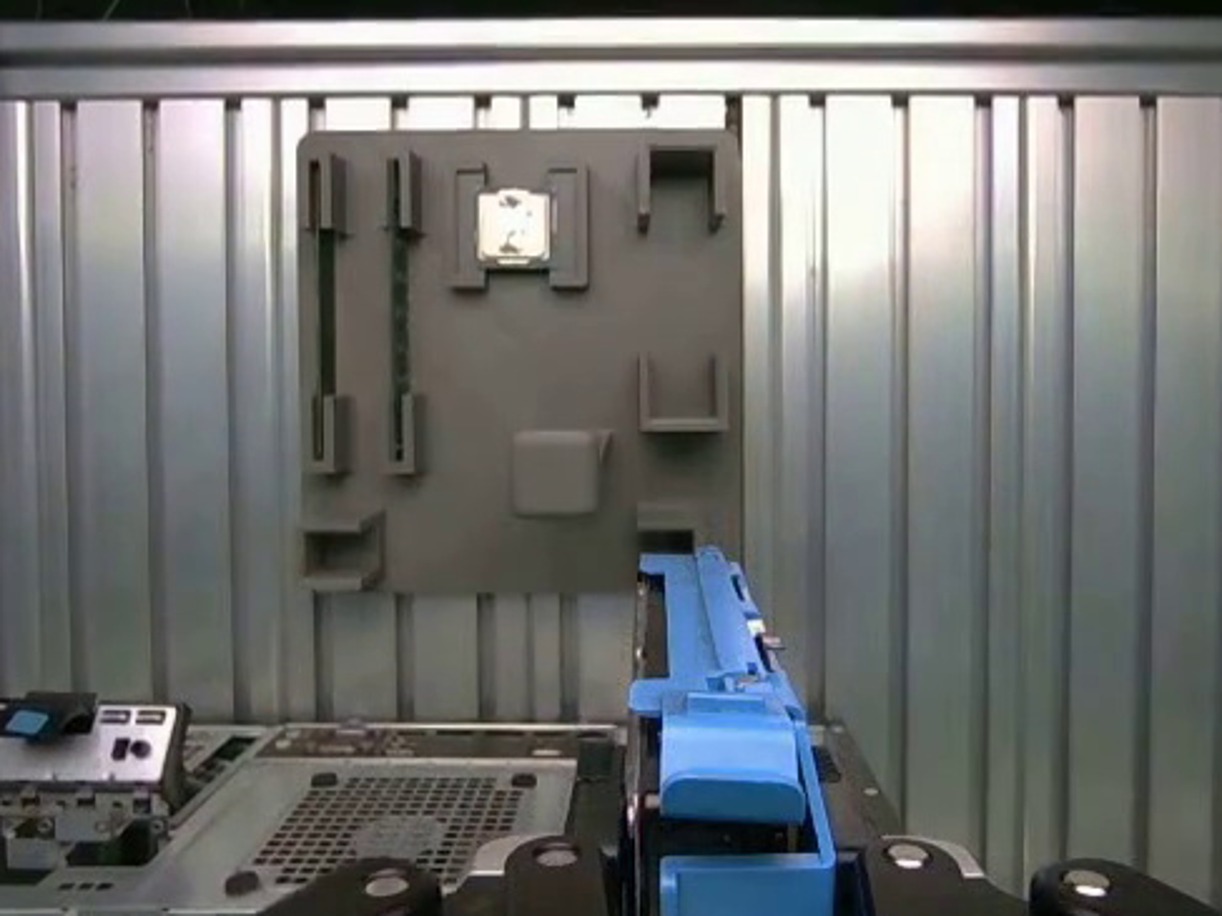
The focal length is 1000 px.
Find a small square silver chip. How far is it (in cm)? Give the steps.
Location: (508, 227)
Edges: (514, 189), (514, 267)
Size in pixels = 267 - 189 = 78 px
Physical size ~ 3.5 cm
Distance = focal length * physical size / size in pixels = 1000 * 3.5 / 78 = 44.9 cm
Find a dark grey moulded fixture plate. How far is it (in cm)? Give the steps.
Location: (455, 392)
Edges: (521, 131), (521, 591)
Size in pixels = 591 - 131 = 460 px
Physical size ~ 21.6 cm
Distance = focal length * physical size / size in pixels = 1000 * 21.6 / 460 = 47.0 cm
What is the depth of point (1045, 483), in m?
0.480
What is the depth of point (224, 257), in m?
0.475
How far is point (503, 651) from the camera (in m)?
0.479
